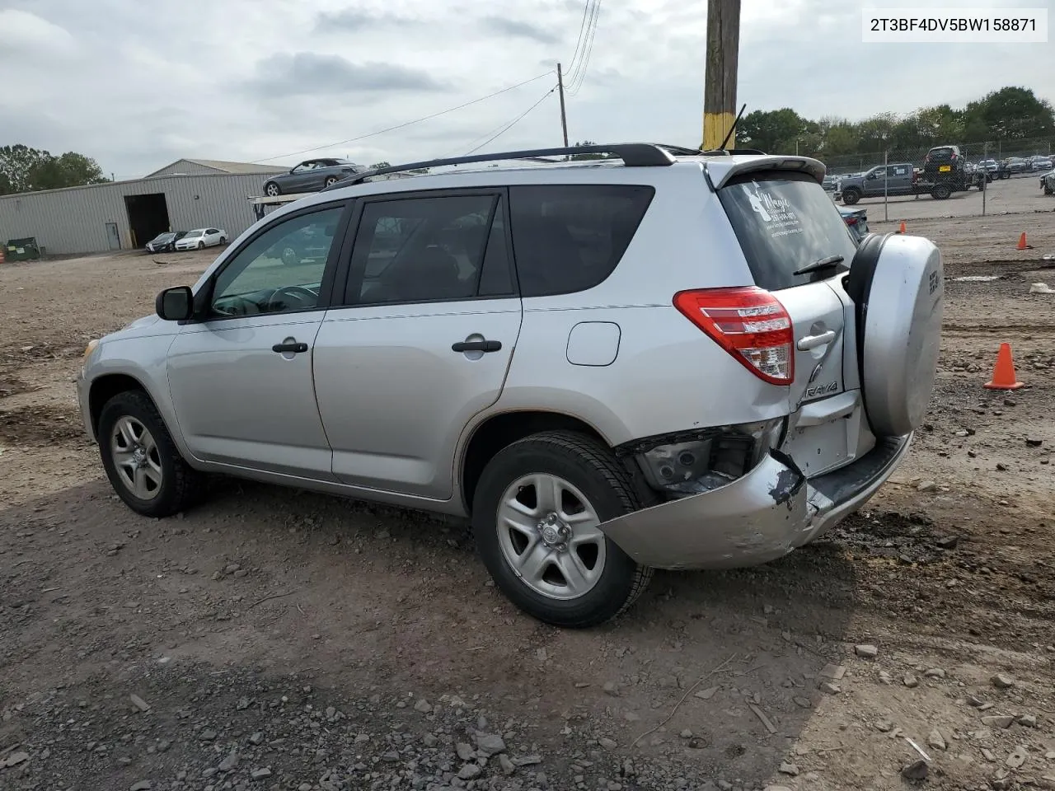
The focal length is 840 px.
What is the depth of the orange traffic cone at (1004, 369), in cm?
649.2
